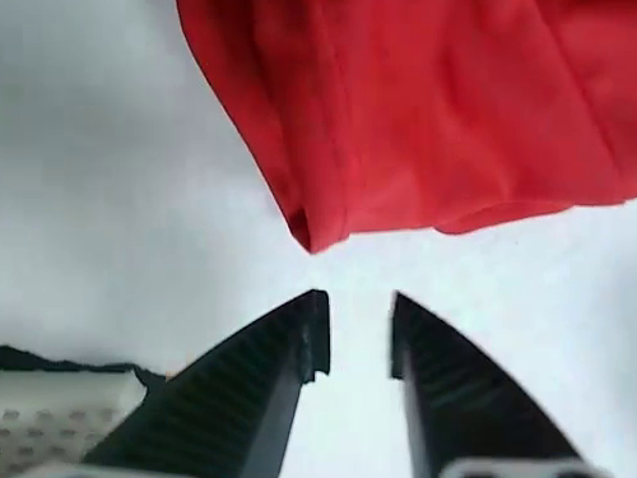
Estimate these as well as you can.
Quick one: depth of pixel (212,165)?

183 mm.

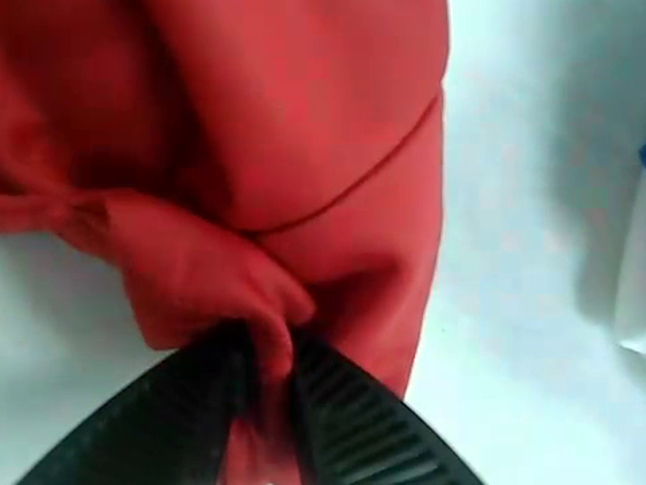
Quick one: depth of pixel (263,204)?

116 mm.

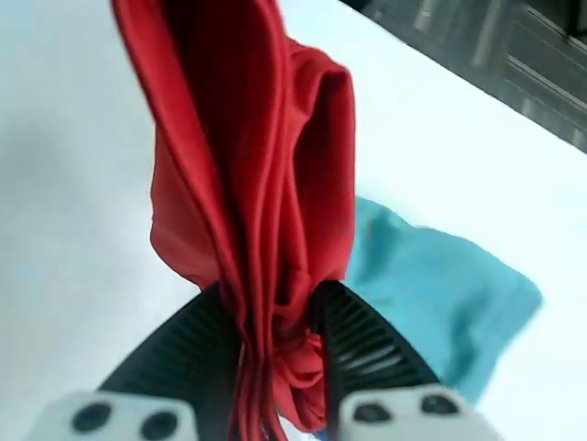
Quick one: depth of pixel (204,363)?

91 mm.

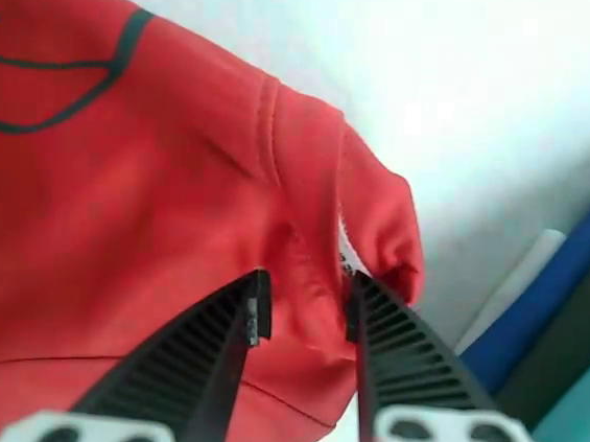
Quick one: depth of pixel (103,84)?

133 mm.

